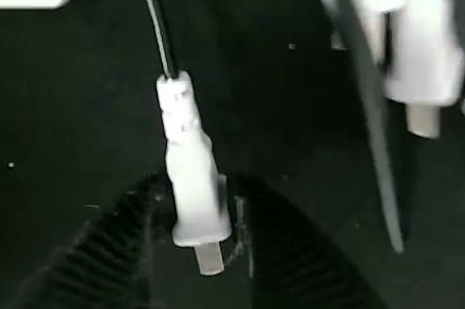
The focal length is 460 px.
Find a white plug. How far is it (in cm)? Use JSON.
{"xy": [202, 227], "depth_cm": 11.9}
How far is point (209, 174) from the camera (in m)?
0.11
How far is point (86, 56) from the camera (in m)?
0.12
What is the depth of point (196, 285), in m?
0.20
